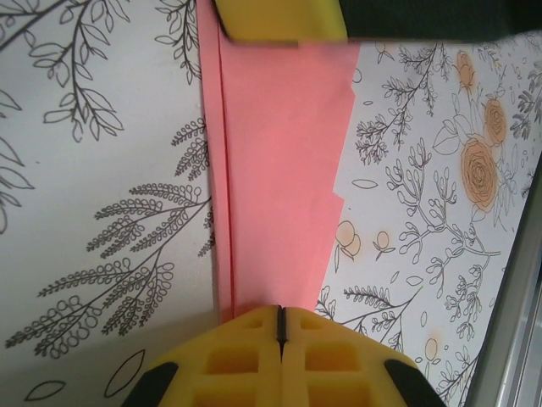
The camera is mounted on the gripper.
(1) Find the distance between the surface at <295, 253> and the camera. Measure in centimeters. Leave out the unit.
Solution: 10.3
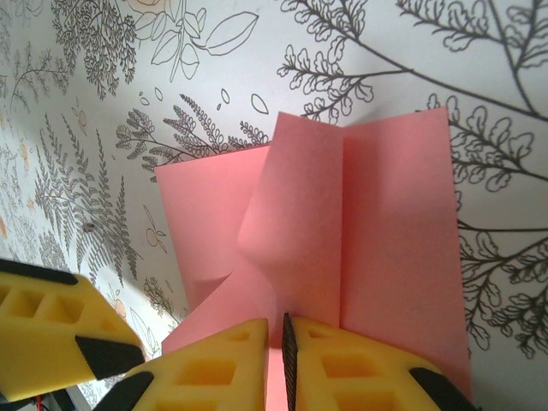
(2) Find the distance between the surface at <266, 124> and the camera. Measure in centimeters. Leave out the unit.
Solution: 8.5
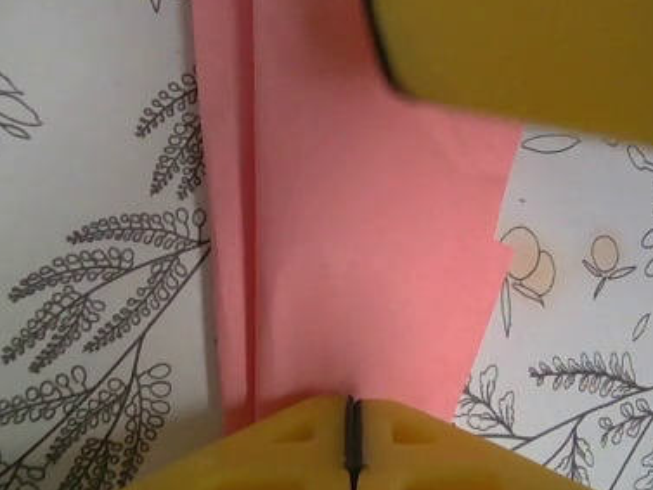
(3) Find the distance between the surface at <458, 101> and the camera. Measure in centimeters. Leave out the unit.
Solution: 6.6
